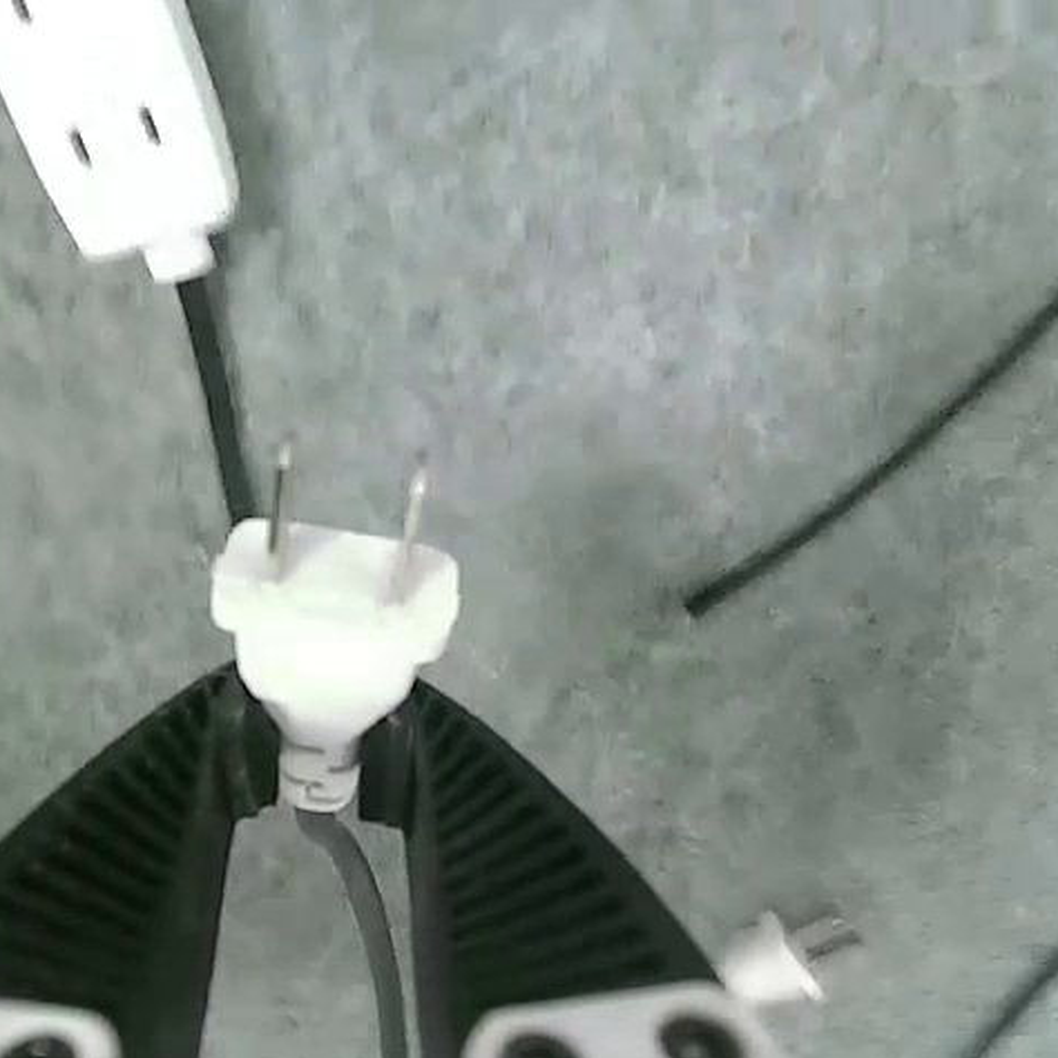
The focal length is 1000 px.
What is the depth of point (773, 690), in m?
0.230
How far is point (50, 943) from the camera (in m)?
0.084
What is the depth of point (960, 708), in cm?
23.3
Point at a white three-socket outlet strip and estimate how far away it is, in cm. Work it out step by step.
Pixel: (101, 112)
Endpoints: (30, 160), (210, 81)
Apparent size = sqrt((210 - 30)^2 + (160 - 81)^2) = 197 px
True size: about 3.2 cm
Depth = focal length * true size / apparent size = 1000 * 3.2 / 197 = 16.2 cm
